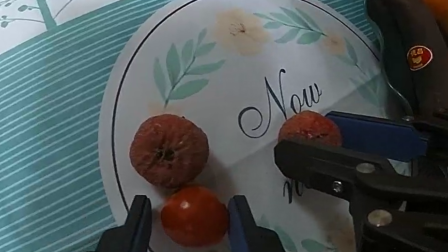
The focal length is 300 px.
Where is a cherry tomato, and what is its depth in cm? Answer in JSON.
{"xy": [193, 215], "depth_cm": 11.0}
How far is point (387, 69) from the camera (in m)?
0.14
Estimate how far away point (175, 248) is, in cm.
12.6
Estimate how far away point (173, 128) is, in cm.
11.3
